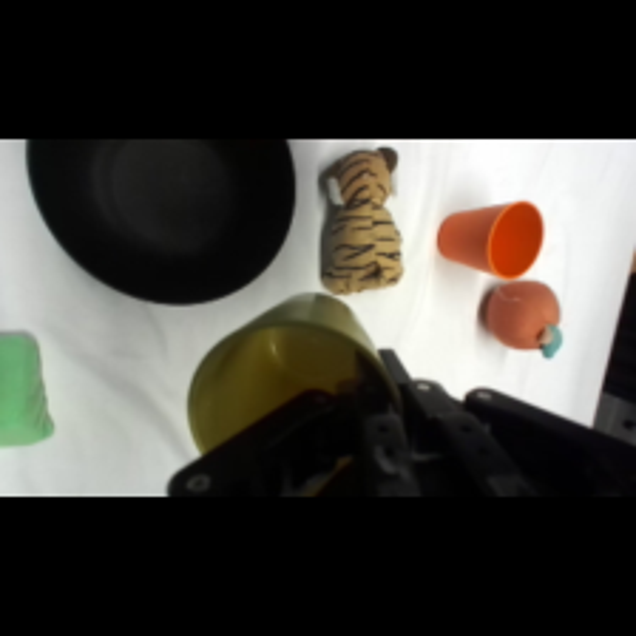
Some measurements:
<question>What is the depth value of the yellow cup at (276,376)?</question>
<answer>Estimated at 19.0 centimeters.</answer>
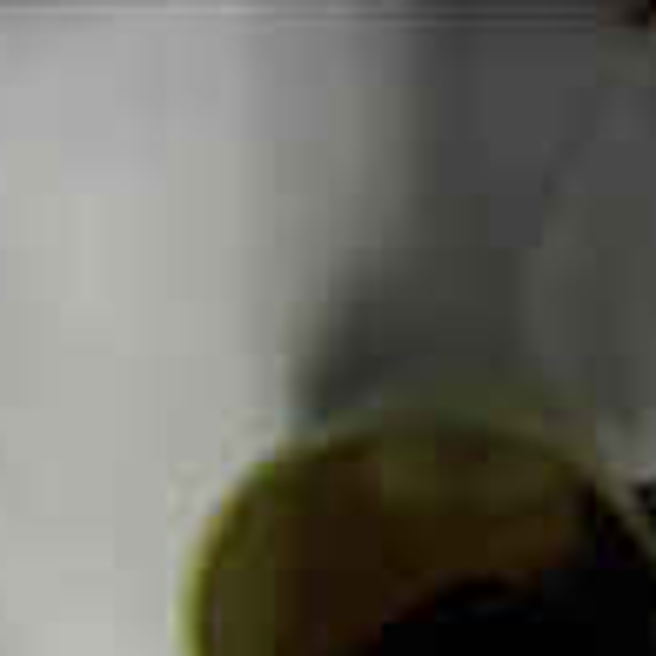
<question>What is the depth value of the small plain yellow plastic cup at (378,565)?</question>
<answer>Estimated at 17.8 centimeters.</answer>
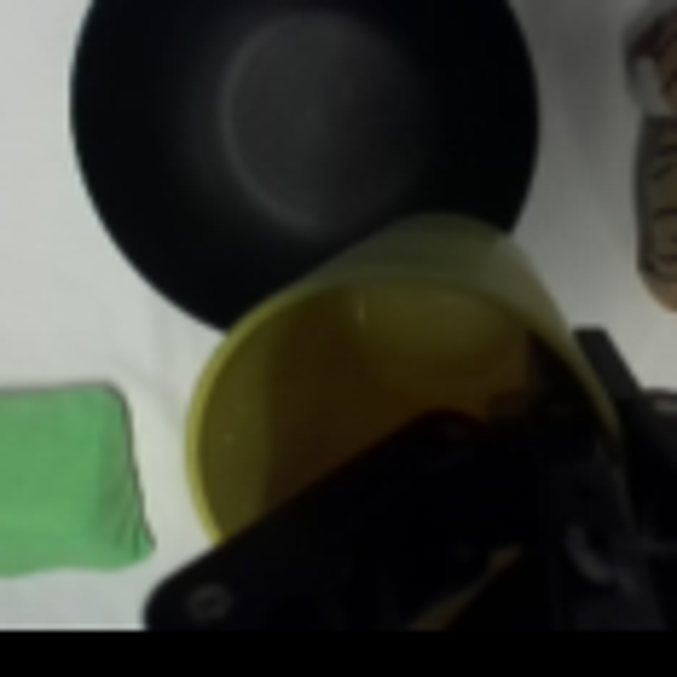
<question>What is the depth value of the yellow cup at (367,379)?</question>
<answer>Estimated at 19.5 centimeters.</answer>
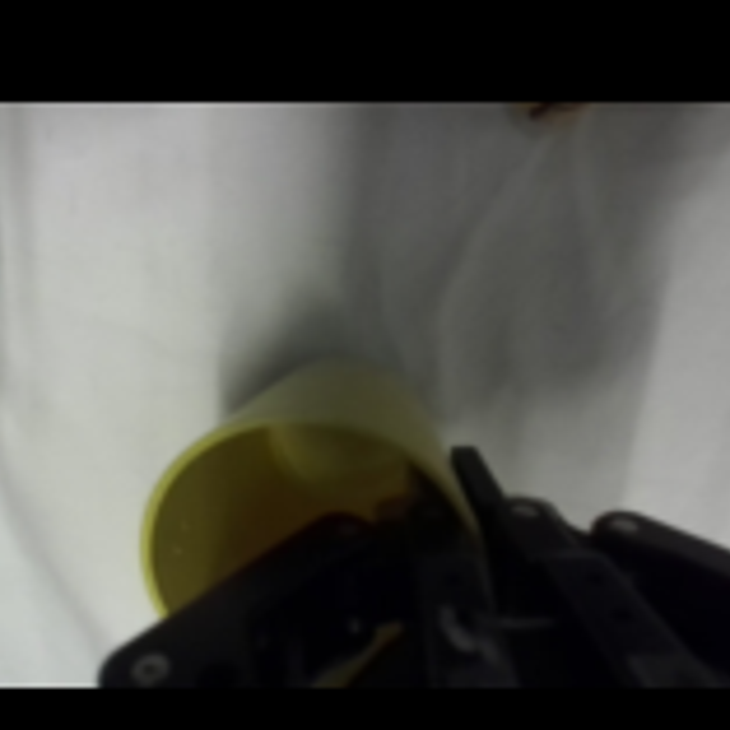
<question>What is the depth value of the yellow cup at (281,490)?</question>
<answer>Estimated at 18.4 centimeters.</answer>
